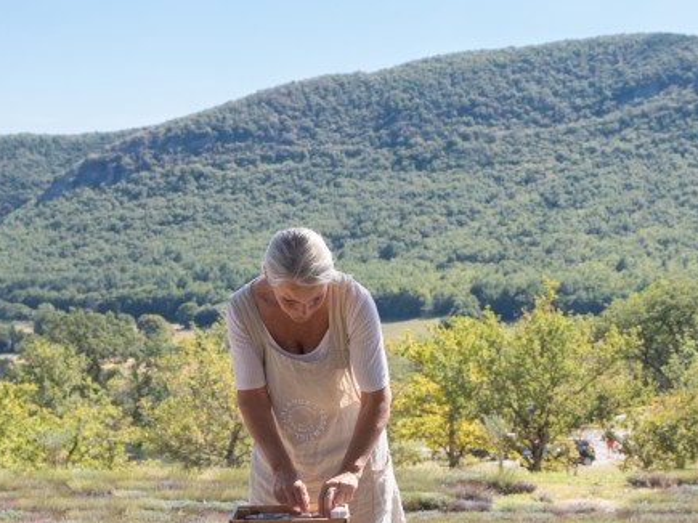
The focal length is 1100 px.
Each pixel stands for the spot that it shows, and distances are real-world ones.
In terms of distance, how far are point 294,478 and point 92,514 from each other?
36.7 feet

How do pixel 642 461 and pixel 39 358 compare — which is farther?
pixel 39 358

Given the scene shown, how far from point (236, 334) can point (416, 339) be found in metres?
41.3

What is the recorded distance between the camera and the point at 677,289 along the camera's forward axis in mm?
78138

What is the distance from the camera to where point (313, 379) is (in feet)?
15.3

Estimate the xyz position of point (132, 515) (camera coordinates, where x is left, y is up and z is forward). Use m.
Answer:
(2.98, -3.50, 14.72)

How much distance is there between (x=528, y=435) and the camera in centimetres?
3732

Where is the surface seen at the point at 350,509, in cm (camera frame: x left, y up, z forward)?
(-1, -107, 467)

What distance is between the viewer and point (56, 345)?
74.7 metres

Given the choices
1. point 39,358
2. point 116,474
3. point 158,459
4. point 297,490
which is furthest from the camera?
point 39,358

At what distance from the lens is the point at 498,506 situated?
16730mm

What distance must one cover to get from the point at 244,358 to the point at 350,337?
1.51 feet

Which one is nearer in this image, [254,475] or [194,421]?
[254,475]

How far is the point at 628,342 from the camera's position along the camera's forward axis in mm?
40016

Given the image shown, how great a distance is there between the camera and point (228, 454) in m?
40.6

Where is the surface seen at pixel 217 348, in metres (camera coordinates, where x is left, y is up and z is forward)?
(5.27, -3.52, 43.53)

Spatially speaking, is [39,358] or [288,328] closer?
[288,328]

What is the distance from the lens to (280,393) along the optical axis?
4712 millimetres

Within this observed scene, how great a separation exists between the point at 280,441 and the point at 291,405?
0.57ft

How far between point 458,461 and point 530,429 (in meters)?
2.76

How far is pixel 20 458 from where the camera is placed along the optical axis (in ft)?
125

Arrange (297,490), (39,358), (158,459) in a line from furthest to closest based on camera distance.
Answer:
(39,358)
(158,459)
(297,490)

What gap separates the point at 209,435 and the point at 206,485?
23425 millimetres
